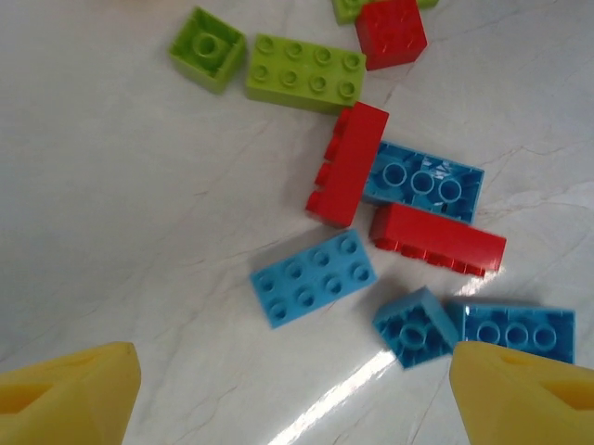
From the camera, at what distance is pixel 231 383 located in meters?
0.208

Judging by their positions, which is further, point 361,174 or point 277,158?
point 277,158

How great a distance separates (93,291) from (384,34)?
22.1 centimetres

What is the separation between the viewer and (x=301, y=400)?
0.210 meters

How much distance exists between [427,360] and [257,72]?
0.179 m

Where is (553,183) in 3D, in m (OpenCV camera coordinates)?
(0.164, -0.025, 0.225)

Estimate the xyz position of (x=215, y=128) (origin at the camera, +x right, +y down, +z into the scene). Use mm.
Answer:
(-45, -57, 216)

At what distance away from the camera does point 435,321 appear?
18.2 cm

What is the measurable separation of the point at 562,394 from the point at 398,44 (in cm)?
19.2

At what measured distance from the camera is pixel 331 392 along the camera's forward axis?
21.1 cm

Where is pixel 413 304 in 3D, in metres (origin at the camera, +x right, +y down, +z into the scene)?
(0.062, 0.041, 0.184)

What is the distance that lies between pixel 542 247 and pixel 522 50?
125mm

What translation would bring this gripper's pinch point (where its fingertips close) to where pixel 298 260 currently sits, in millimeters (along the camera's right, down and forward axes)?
(3, -16, 100)

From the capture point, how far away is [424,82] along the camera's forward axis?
22.4 centimetres

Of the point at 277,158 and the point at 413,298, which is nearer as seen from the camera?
the point at 413,298

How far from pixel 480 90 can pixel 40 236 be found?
278mm

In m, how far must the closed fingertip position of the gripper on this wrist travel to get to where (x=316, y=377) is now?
0.131

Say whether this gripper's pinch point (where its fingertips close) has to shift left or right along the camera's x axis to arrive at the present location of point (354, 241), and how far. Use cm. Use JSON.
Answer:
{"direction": "right", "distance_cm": 3.2}

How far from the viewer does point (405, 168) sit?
0.680 ft

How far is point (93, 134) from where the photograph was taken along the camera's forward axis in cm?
21.2

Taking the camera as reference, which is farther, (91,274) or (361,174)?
(91,274)

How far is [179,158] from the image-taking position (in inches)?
8.41

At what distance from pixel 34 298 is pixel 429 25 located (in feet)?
0.942

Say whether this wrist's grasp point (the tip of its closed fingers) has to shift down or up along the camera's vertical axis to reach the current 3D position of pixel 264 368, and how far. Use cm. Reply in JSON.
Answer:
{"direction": "down", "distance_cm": 4.9}

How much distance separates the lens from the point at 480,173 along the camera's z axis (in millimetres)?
199
